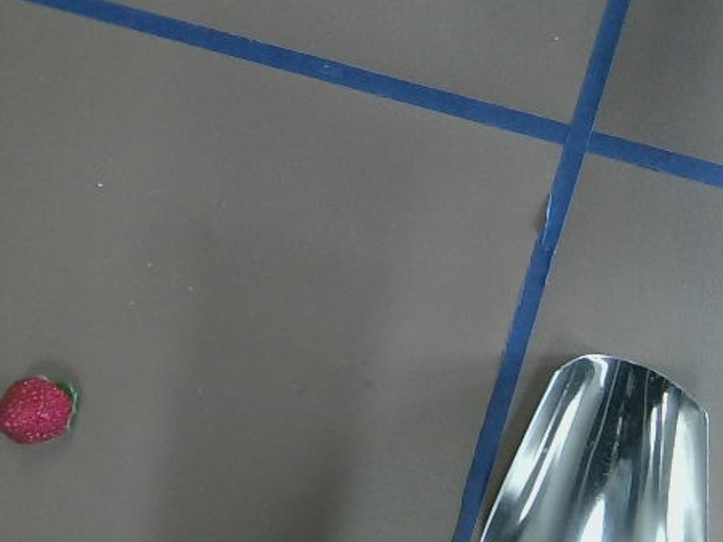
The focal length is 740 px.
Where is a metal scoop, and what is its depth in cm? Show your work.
Position in the image: (597, 523)
Endpoints: (484, 525), (706, 525)
Size in the image = 706 - 484 = 222 px
True size ≈ 9.8 cm
Depth = focal length · true size / size in the image = 740 · 9.8 / 222 = 32.7 cm
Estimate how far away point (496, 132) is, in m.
0.35
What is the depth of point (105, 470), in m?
0.36
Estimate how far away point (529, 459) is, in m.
0.33
